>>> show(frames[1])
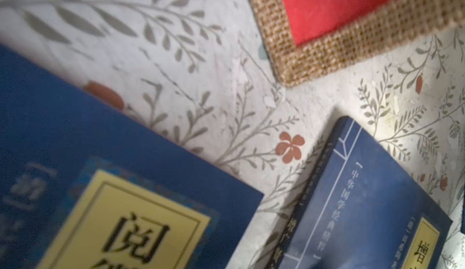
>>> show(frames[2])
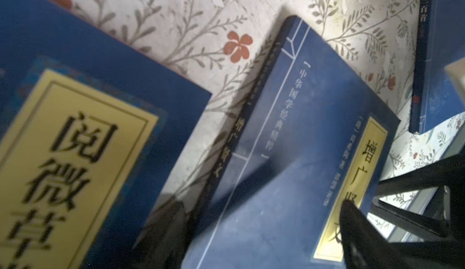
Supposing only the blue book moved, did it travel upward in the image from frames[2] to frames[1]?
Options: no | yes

no

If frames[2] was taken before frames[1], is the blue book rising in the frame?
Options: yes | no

no

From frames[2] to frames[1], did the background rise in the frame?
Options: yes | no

no

